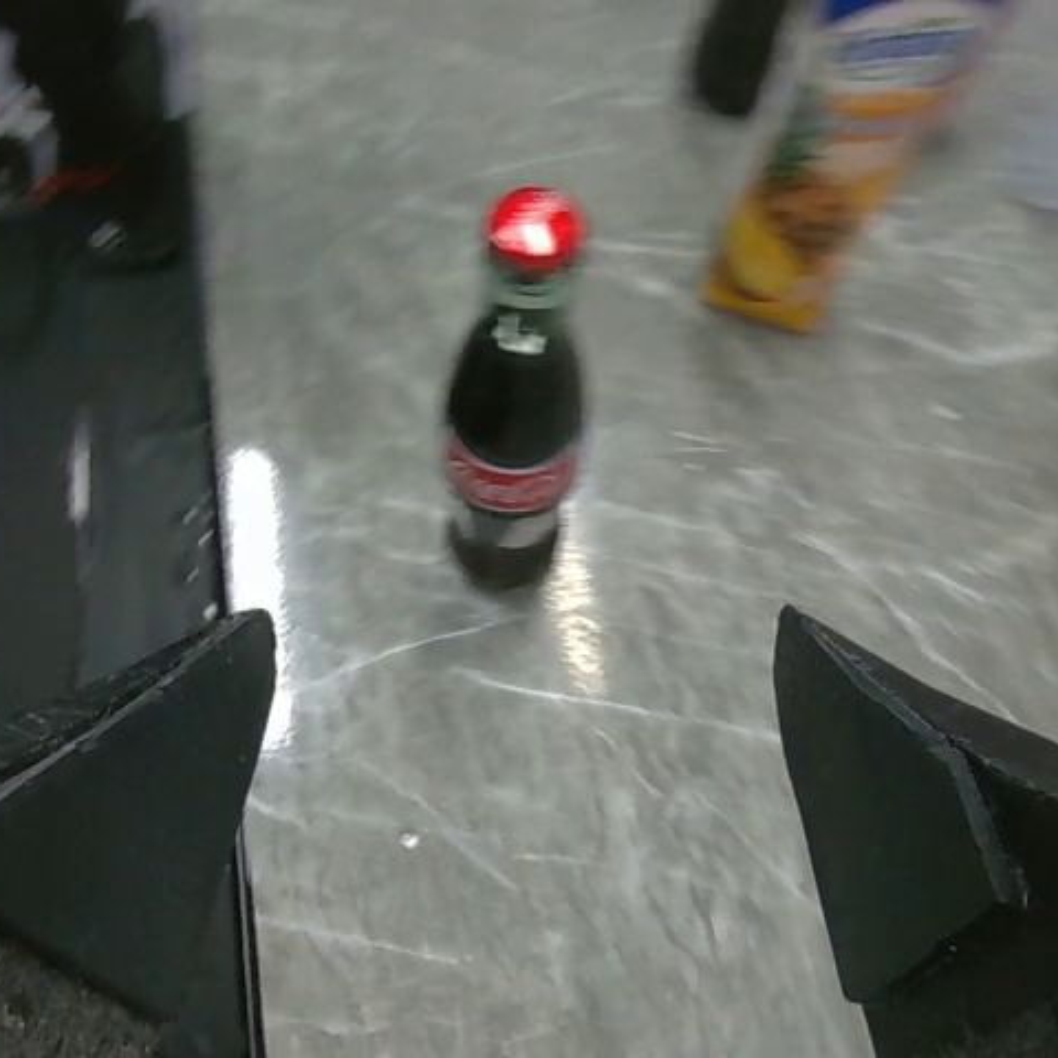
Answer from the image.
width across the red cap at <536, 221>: 3 centimeters
